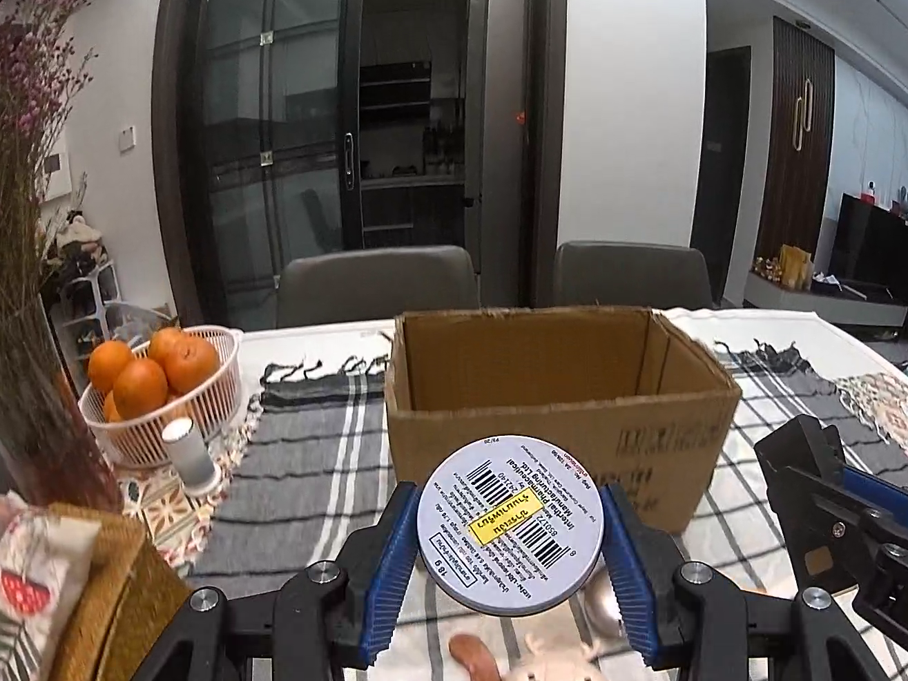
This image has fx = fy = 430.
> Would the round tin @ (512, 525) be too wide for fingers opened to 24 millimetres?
Yes
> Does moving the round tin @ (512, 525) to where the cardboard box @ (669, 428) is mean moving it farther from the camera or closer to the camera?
farther
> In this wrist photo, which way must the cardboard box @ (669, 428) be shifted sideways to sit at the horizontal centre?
left
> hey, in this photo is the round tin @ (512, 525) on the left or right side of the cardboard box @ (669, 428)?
left
